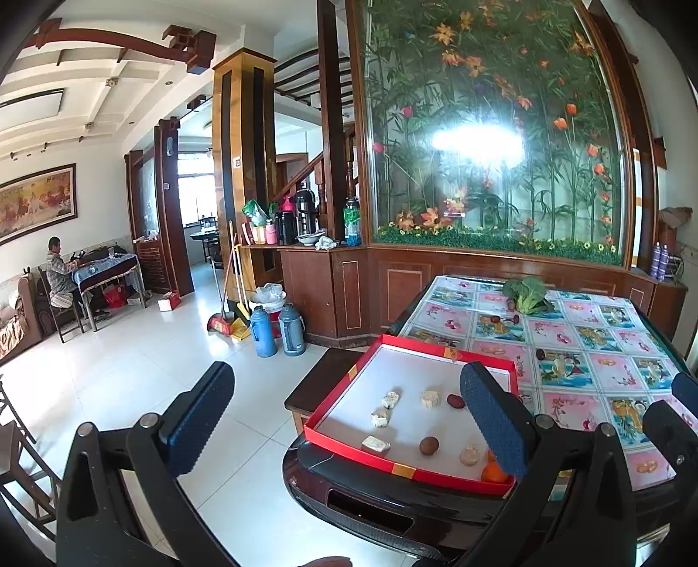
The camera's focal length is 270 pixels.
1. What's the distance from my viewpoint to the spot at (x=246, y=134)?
about 183 centimeters
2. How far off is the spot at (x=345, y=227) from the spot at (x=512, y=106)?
about 135 centimeters
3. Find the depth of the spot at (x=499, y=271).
about 136 centimeters
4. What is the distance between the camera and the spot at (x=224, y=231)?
about 215 centimeters
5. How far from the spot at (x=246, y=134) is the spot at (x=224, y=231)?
about 87 centimeters
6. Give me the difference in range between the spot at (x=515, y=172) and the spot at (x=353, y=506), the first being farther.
about 101 centimeters
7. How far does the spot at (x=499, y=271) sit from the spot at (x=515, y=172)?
about 60 centimeters
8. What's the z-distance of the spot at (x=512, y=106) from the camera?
about 108 centimeters
